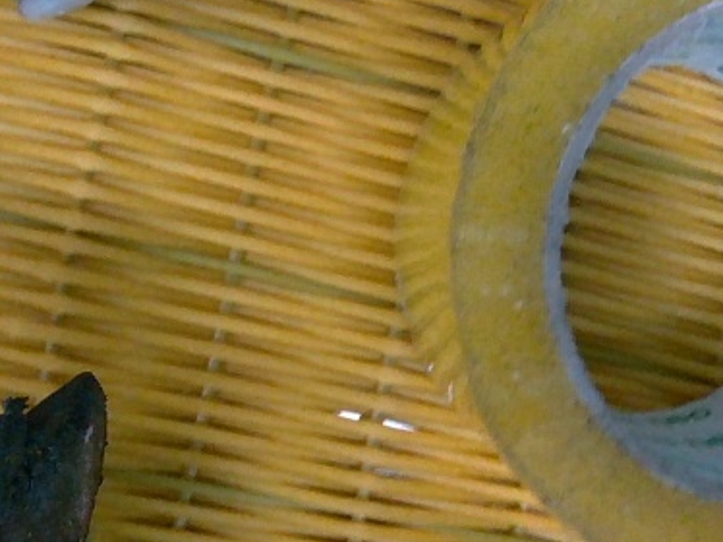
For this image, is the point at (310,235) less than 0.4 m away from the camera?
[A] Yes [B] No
[A]
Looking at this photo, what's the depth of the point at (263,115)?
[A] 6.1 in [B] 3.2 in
[A]
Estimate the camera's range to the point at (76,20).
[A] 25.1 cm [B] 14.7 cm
[B]
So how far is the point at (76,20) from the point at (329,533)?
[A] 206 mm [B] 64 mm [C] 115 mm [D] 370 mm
[C]
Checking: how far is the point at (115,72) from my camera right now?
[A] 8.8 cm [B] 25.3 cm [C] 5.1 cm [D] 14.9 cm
[D]
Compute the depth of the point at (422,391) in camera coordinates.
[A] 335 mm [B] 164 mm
[B]
